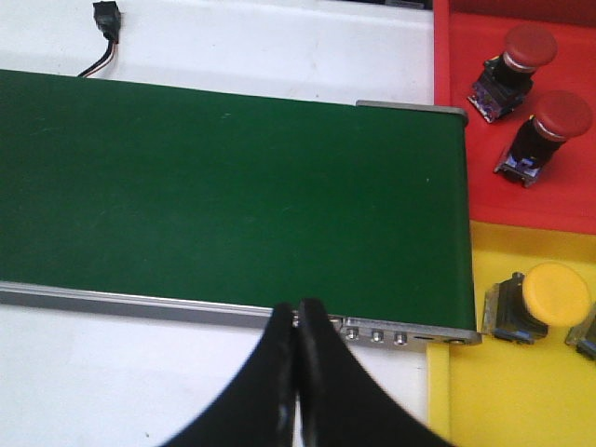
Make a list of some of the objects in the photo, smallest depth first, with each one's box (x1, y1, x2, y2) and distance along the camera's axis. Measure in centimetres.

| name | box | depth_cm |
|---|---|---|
| yellow push button | [522, 263, 590, 327] | 26.9 |
| green metal panel | [0, 71, 475, 330] | 29.8 |
| yellow bin | [427, 222, 596, 447] | 31.7 |
| red push button | [535, 90, 592, 140] | 32.1 |
| red push button | [505, 23, 558, 68] | 34.5 |
| black cable connector | [78, 1, 121, 77] | 42.4 |

